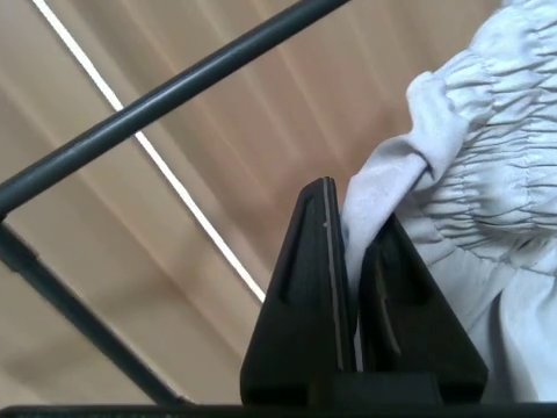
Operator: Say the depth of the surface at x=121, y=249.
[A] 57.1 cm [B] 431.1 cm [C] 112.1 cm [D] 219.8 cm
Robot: [A]
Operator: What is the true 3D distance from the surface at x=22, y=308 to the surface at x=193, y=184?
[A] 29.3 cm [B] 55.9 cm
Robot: [A]
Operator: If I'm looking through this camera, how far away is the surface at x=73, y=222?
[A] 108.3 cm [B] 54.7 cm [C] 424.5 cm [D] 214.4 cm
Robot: [B]
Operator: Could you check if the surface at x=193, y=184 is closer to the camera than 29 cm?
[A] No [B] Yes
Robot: [A]
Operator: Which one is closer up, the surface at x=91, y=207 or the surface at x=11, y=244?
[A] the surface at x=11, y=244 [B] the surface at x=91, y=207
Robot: [A]
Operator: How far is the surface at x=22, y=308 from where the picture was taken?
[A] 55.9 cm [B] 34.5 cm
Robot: [A]
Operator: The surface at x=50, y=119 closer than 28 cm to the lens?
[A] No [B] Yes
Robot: [A]
